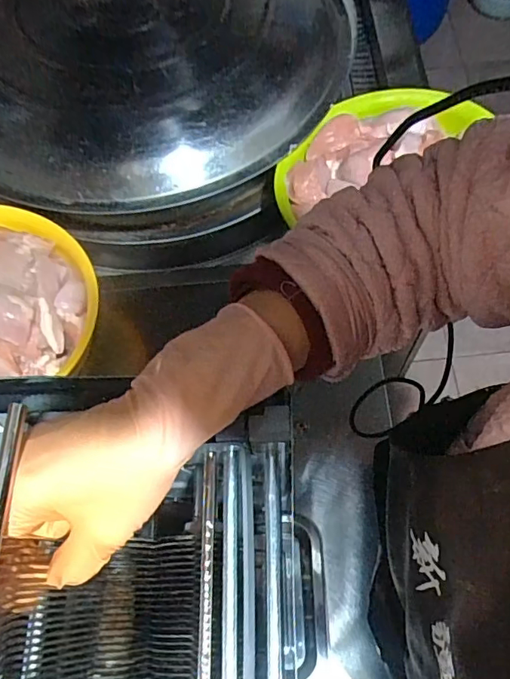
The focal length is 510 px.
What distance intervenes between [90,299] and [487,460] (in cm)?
51.6

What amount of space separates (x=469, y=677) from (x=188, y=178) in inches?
23.89

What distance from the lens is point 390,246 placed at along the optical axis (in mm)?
300

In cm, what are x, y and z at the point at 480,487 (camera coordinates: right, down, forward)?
(10.1, 6.7, 21.4)

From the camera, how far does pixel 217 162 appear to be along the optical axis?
672 mm

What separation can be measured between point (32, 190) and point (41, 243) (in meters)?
0.070

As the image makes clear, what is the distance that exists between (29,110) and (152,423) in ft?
1.912

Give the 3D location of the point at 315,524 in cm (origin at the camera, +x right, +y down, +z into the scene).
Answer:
(7.2, 22.0, 56.9)

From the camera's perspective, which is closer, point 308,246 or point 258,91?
point 308,246

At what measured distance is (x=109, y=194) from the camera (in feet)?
2.182

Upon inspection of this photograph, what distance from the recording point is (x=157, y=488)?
0.260 metres

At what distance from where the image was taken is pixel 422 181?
0.311 metres

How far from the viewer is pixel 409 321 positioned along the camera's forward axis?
0.321 metres

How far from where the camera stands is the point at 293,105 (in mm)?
718

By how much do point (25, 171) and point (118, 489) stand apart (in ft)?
1.834

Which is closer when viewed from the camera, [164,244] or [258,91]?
[258,91]

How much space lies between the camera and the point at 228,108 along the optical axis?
2.238ft

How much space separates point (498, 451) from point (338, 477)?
406 millimetres

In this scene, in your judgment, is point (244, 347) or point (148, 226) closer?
point (244, 347)

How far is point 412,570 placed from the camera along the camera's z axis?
0.896 feet

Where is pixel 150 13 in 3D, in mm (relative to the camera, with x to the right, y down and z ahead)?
(-135, -424, 744)

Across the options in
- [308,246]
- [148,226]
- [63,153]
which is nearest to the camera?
[308,246]

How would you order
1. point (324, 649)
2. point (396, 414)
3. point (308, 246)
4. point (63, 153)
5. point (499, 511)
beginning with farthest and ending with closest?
point (63, 153), point (396, 414), point (324, 649), point (308, 246), point (499, 511)
